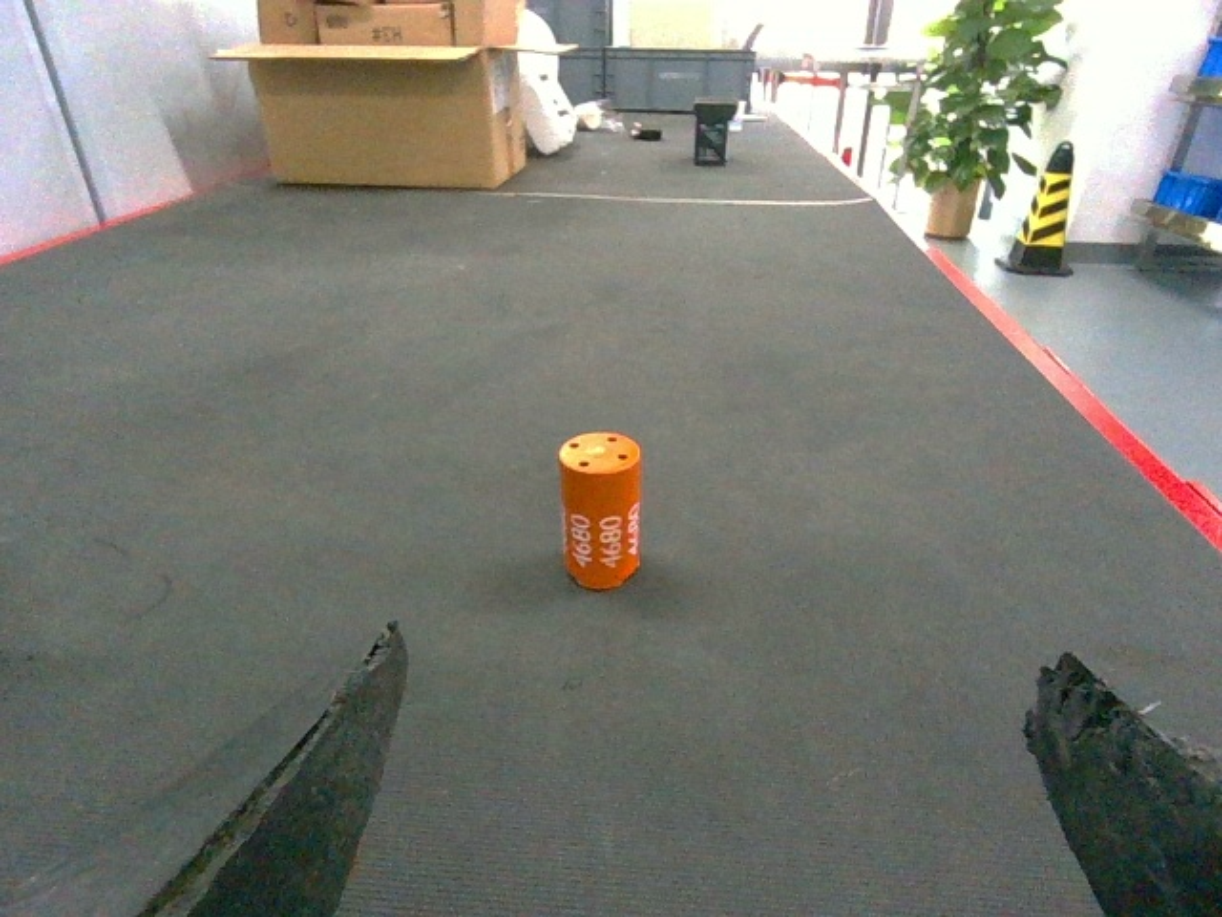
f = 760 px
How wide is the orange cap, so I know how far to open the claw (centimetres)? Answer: 4 cm.
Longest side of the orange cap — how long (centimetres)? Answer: 9 cm.
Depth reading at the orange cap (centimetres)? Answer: 42 cm.
